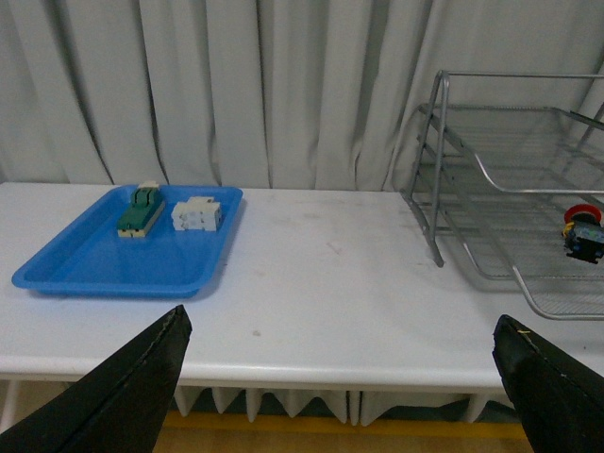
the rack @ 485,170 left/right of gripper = Right
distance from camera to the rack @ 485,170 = 0.443 m
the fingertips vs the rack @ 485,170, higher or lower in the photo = Lower
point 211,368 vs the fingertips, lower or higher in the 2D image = Lower
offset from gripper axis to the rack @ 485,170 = Right: 0.209 m, down: 0.089 m
